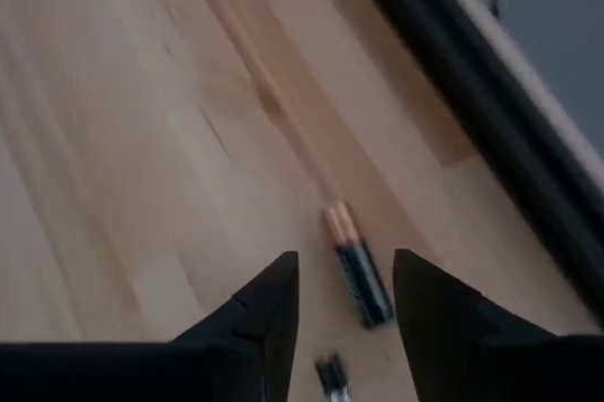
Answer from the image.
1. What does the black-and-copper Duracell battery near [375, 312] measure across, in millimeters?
12 mm
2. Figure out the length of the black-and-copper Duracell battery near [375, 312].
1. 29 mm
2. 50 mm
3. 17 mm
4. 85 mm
2. 50 mm
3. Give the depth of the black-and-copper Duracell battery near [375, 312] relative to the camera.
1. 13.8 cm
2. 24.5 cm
1. 13.8 cm
